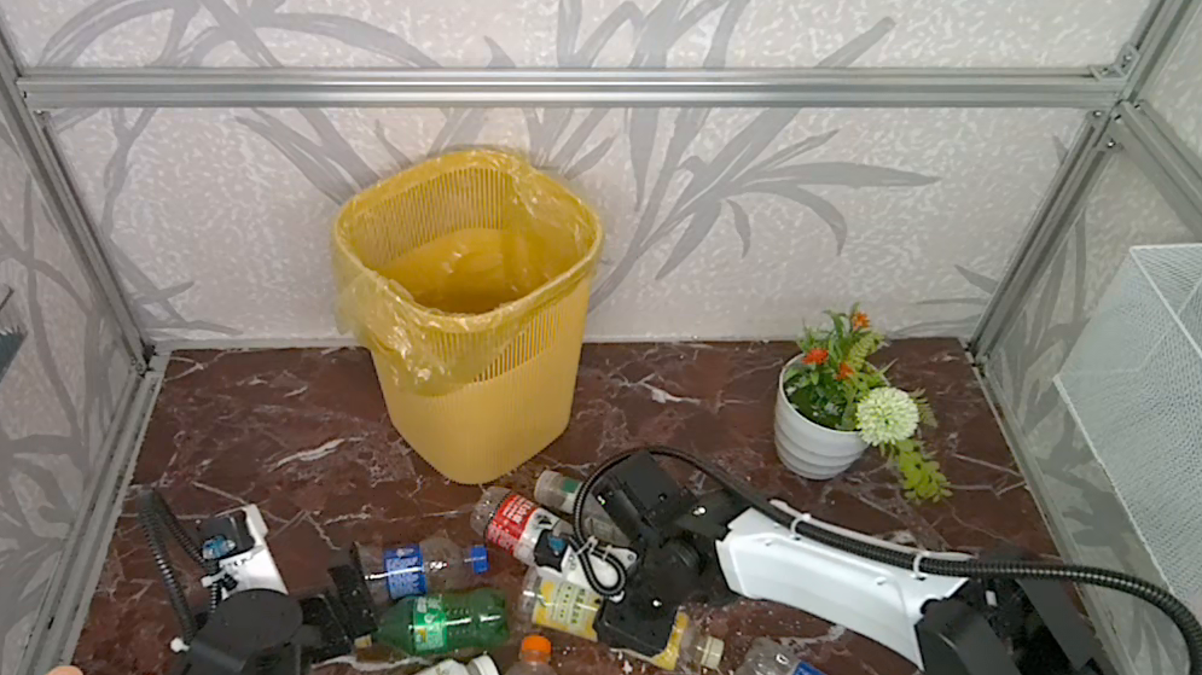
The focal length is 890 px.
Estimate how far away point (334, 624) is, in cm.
69.1
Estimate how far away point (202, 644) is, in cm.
55.8
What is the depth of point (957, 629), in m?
0.495
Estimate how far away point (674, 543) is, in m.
0.696
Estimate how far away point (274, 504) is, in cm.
106.6
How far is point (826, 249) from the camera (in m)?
1.162
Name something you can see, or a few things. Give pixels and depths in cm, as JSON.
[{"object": "white flower pot", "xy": [818, 449], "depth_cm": 102.4}, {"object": "artificial green flowering plant", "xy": [837, 376], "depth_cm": 99.1}]
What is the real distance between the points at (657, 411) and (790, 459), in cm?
18.2
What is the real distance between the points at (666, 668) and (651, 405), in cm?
38.3
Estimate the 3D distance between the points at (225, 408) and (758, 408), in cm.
69.7
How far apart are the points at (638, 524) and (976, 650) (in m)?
0.318
